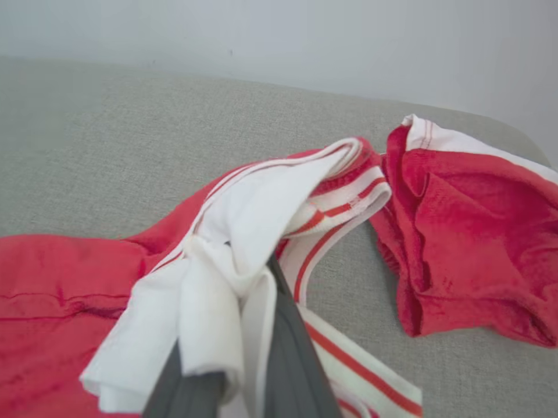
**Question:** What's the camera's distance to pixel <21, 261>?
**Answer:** approximately 16.7 centimeters

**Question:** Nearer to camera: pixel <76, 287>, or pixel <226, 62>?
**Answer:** pixel <76, 287>

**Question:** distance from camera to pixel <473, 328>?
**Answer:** approximately 21.7 centimeters

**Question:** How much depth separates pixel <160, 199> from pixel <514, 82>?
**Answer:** approximately 31.8 centimeters

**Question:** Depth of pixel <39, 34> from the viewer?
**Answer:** approximately 56.3 centimeters

